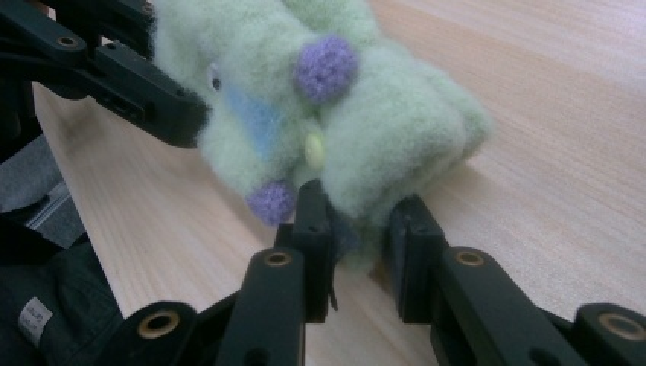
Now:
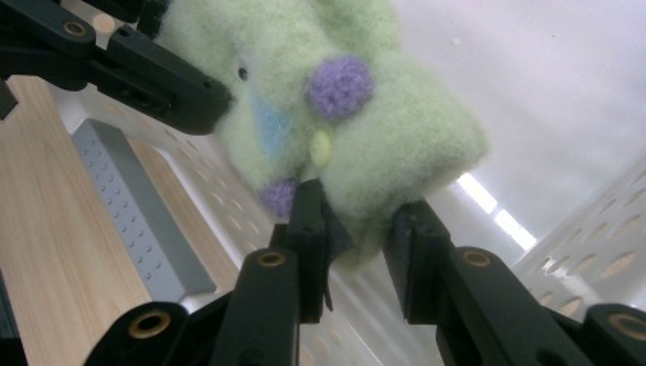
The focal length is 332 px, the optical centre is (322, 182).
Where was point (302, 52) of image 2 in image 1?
moved
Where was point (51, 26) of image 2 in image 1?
moved
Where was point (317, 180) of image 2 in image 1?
moved
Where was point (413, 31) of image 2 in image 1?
out of view
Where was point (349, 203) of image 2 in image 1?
moved
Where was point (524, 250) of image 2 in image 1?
out of view
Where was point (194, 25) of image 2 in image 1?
moved
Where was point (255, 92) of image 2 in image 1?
moved
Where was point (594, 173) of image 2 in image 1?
out of view
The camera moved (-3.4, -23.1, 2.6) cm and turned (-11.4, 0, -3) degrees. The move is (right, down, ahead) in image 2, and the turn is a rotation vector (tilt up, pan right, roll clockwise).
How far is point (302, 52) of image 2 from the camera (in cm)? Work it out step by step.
Match in image 1: it moved, so can't triangulate
Depth ≈ 8.4 cm
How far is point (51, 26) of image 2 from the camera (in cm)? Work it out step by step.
Match in image 1: it moved, so can't triangulate
Depth ≈ 8.8 cm
